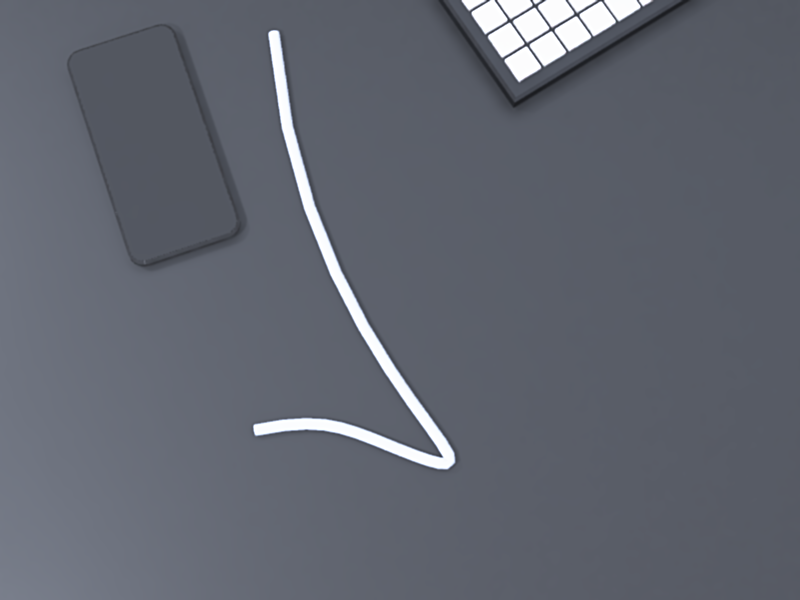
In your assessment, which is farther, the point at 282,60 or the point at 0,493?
the point at 282,60

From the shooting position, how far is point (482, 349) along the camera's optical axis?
3.296 ft

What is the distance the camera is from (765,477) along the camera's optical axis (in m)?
0.987

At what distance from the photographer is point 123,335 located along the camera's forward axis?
3.297 feet

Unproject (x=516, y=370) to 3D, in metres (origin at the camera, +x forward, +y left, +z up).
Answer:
(1.002, -0.071, -0.043)

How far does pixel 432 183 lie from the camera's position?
1030 millimetres

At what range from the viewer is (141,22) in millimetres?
1055

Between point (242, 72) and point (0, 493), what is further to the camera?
point (242, 72)

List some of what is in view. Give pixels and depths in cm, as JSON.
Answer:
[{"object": "phone", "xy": [153, 145], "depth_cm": 102.6}]

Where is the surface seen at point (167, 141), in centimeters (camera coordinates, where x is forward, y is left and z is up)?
(102.7, 14.5, 9.9)

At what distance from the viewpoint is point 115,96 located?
3.391 feet

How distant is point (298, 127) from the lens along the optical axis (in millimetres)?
1038

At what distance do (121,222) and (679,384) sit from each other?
356 millimetres

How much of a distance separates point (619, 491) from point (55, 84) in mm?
435

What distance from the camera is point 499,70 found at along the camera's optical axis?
1.034 m

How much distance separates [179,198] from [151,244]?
3.4 centimetres

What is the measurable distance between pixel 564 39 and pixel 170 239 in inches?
10.90
